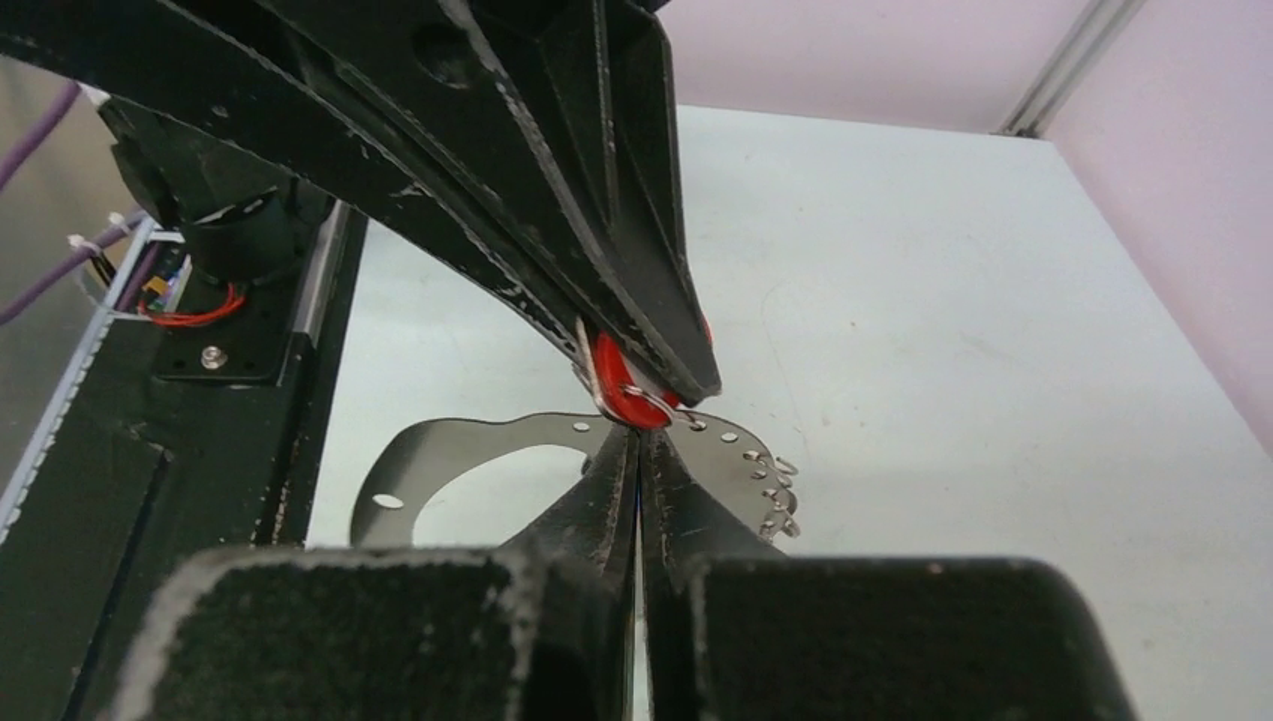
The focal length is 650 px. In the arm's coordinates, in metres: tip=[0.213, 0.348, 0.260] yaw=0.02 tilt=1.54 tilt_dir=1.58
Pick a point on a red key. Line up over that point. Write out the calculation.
Red key: pixel (611, 368)
Where the gripper would land: (639, 437)
Offset right in the image: about -0.010 m
Offset up in the image: about -0.005 m (measured in the arm's xy plane; from this camera angle, the point appears above the landing spot)
Image right, in the arm's axes = (cos(yaw), sin(yaw)) = (cos(0.02), sin(0.02)) = (1.000, 0.020)
Image up, in the arm's axes = (-sin(yaw), cos(yaw)) = (-0.020, 1.000)
Move = offset right * image right + offset up * image up = -0.010 * (1.000, 0.020) + (-0.005) * (-0.020, 1.000) = (-0.010, -0.005) m
Target = tip + move = (0.213, 0.348) + (-0.010, -0.005) = (0.203, 0.343) m
Distance to move = sqrt((-0.010)^2 + (-0.005)^2) = 0.011 m
Lined up already (within 0.02 m)? 0.011 < 0.02, so yes
